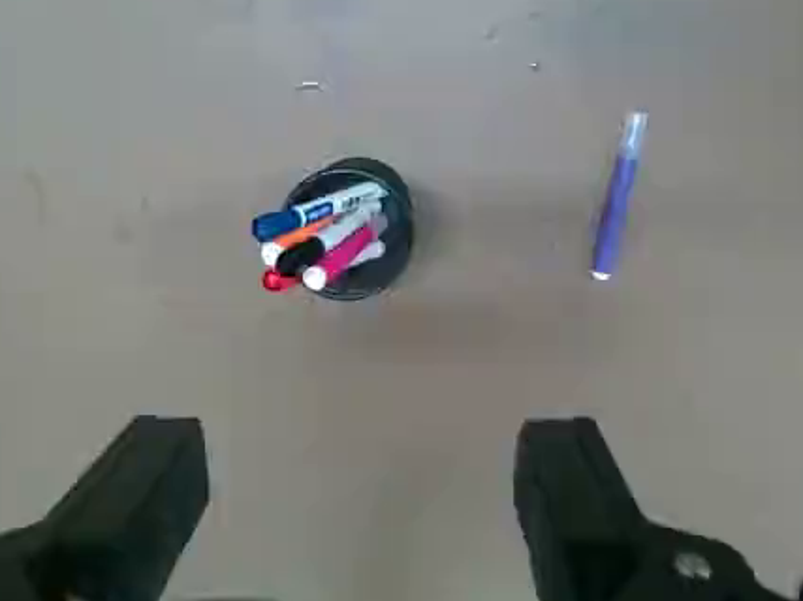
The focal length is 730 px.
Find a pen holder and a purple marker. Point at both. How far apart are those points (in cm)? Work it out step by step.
Pen holder: at (343, 235), depth ≈ 48.5 cm
Purple marker: at (615, 200), depth ≈ 56.6 cm
Offset in the image plane ≈ 20.6 cm
Depth offset = 56.6 - 48.5 = 8.1 cm
Straight-line distance = sqrt(offset in the image plane^2 + depth offset^2) = sqrt(20.6^2 + 8.1^2) = 22.1 cm
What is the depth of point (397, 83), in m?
0.558
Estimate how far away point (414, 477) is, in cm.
61.5
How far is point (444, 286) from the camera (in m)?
0.586
